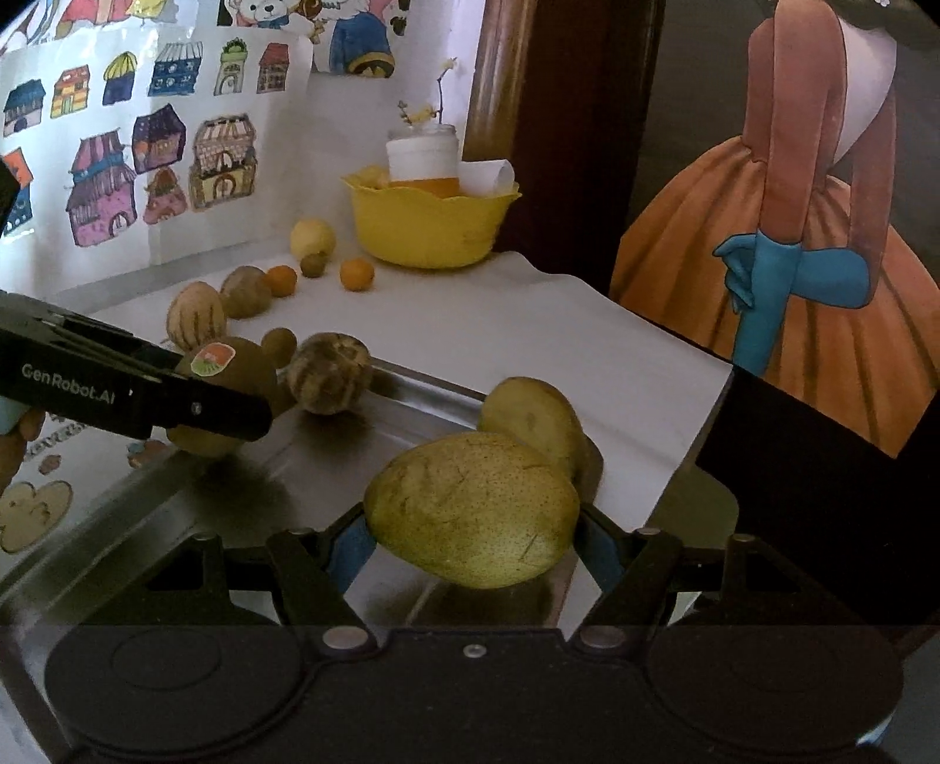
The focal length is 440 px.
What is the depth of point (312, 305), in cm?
38.8
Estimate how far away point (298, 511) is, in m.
0.197
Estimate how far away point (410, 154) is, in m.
0.418
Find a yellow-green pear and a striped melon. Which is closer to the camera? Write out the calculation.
Yellow-green pear: pixel (470, 508), depth ≈ 11.5 cm
Striped melon: pixel (328, 379), depth ≈ 23.2 cm
Depths: 11.5 < 23.2
Closer to the camera: yellow-green pear
